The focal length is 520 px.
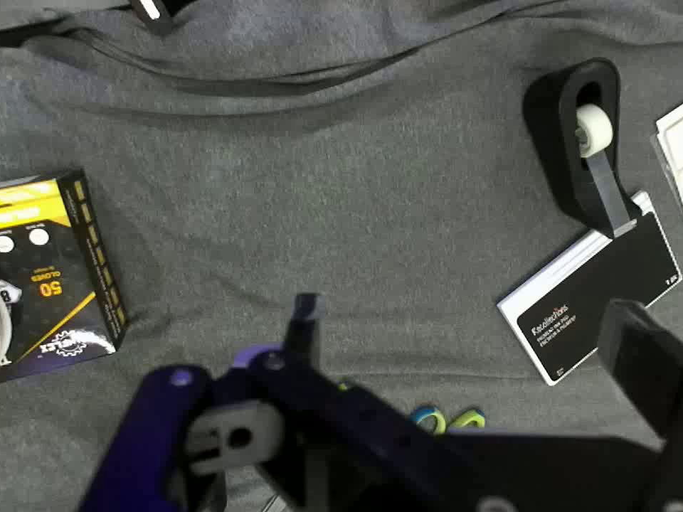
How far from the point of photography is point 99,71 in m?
0.389

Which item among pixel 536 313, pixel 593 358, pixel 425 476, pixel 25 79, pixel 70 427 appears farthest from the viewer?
pixel 593 358

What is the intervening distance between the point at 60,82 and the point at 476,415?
0.487 m

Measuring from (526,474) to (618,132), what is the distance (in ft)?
1.562

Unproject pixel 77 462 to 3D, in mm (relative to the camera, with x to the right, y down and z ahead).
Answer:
(-230, 181, 471)

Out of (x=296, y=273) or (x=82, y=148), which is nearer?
(x=82, y=148)

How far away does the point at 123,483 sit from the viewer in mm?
82

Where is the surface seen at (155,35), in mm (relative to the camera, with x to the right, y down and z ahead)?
(-133, -158, 384)

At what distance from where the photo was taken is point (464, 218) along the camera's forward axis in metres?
0.499

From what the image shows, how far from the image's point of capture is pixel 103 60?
0.387 m

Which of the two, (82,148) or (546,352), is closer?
(82,148)

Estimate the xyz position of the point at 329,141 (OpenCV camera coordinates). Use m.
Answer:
(-0.010, -0.097, 0.447)

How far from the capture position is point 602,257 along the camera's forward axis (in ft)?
1.766

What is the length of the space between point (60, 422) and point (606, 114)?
54.3 cm

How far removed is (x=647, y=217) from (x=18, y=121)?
580 millimetres

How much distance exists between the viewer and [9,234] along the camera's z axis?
1.167 feet

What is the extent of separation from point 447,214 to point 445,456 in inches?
16.89

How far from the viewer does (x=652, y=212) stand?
542 millimetres

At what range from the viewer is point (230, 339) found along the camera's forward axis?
0.474 metres

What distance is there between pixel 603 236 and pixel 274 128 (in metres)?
0.354

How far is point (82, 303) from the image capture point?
37.9 cm

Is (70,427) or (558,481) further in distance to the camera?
(70,427)

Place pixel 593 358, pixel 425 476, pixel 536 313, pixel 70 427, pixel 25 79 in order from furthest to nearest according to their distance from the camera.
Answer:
pixel 593 358 → pixel 536 313 → pixel 70 427 → pixel 25 79 → pixel 425 476
